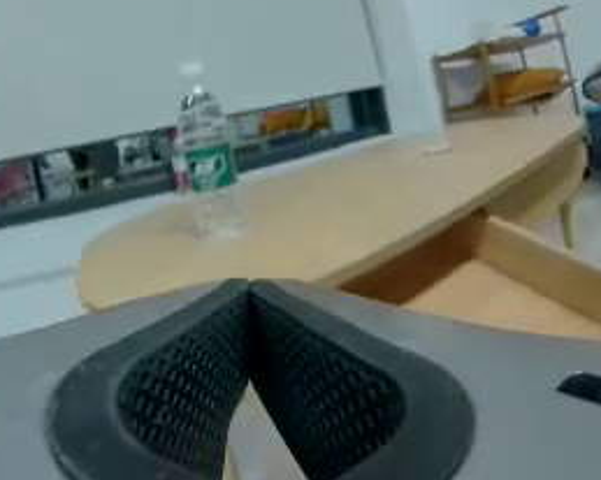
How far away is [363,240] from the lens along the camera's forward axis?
372 mm

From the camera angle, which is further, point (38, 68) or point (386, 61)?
point (386, 61)

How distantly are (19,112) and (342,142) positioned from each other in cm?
130.0

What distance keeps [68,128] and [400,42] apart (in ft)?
4.36

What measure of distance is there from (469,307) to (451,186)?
0.509ft

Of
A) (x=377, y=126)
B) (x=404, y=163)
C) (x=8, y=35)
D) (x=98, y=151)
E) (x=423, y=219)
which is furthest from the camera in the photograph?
(x=377, y=126)

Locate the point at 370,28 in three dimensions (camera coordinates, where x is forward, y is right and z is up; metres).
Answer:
(1.360, 0.343, 0.901)

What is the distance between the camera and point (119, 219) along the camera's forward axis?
3.521 feet

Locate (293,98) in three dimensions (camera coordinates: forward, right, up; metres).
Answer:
(1.267, -0.016, 0.532)

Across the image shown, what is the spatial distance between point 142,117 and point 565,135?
1.13 m

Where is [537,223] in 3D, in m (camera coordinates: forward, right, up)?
(0.570, 0.398, 0.004)

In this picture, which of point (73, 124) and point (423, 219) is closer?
point (423, 219)

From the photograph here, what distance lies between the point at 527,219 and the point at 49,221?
4.350ft

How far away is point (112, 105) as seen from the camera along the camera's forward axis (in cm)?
96.9

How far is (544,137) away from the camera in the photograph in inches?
22.53

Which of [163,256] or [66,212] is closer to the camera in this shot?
[163,256]

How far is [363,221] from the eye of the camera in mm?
423

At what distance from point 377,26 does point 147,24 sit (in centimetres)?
99.0

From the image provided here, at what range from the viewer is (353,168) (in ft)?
2.39

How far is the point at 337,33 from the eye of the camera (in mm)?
1290

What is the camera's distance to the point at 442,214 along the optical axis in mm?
385

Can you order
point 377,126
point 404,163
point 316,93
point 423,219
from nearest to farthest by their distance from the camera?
1. point 423,219
2. point 404,163
3. point 316,93
4. point 377,126

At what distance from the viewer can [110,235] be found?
557mm
